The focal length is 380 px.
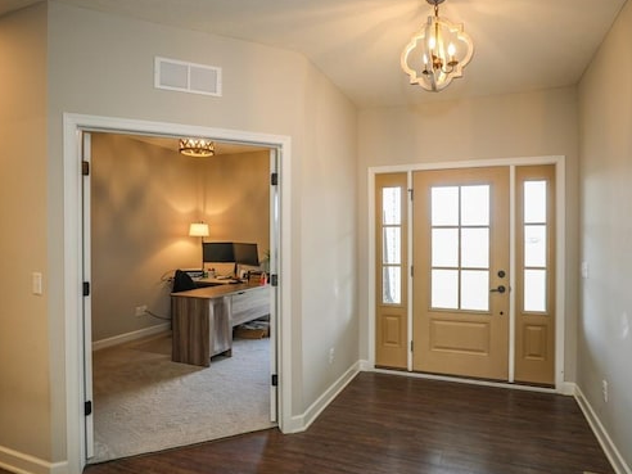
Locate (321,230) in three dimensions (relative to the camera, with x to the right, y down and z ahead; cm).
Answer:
(6, -5, 321)

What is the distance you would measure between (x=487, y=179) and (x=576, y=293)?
1.31 m

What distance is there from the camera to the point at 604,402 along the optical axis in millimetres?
2463

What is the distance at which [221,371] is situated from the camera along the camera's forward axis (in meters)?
4.12

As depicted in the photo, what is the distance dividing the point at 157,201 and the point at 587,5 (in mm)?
5456

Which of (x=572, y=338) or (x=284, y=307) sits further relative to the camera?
(x=572, y=338)

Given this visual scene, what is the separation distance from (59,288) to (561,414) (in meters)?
3.70

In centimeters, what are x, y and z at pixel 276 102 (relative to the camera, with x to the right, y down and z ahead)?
(-27, -98, 283)

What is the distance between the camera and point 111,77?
2.43 meters

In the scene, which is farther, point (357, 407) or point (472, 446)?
point (357, 407)

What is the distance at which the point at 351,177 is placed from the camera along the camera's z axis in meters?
3.89

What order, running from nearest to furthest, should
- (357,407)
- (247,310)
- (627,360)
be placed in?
(627,360), (357,407), (247,310)

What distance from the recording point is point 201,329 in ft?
14.2

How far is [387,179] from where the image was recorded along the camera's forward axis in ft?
13.1

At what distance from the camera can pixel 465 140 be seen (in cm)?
365

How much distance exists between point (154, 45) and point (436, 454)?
3201mm

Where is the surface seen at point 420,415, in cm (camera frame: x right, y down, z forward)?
(84, 143, 298)

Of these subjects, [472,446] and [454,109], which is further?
[454,109]

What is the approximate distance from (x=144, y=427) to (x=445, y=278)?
2887 mm

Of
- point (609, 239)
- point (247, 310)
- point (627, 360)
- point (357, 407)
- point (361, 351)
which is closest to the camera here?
point (627, 360)

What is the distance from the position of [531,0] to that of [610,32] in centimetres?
71

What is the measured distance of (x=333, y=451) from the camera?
2530 mm

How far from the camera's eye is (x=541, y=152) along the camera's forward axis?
3400 millimetres
